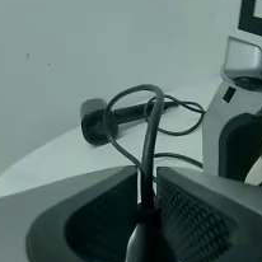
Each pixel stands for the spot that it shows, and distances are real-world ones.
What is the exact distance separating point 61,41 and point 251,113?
50.5cm

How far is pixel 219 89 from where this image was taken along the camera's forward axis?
0.134 metres

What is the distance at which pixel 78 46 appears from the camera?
1.580 feet

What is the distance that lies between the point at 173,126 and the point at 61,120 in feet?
1.122

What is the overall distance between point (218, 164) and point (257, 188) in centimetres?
7.4

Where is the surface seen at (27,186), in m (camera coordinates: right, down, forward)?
(-0.179, 0.103, 0.330)

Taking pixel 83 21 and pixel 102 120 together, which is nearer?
pixel 102 120

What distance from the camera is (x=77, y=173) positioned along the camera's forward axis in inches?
13.15

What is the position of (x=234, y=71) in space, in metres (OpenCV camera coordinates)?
(0.055, -0.029, 0.089)

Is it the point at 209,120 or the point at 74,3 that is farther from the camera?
the point at 74,3

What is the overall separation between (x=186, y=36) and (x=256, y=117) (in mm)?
474

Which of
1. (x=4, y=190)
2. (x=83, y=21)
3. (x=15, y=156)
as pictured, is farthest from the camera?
(x=15, y=156)

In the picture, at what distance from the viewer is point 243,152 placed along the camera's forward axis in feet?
0.476

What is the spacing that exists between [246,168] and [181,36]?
460 mm

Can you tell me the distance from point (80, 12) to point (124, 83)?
235 mm

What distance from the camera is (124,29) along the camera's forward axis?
474mm

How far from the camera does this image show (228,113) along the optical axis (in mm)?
129

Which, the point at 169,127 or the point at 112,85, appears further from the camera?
the point at 112,85

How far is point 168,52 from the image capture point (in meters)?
0.512

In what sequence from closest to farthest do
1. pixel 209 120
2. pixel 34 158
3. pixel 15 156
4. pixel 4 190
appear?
pixel 209 120 < pixel 4 190 < pixel 34 158 < pixel 15 156

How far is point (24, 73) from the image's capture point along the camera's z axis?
1.631 ft

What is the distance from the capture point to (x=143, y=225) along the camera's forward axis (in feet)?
0.380

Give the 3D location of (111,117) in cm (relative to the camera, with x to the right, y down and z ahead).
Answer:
(-3.7, -2.4, 36.7)
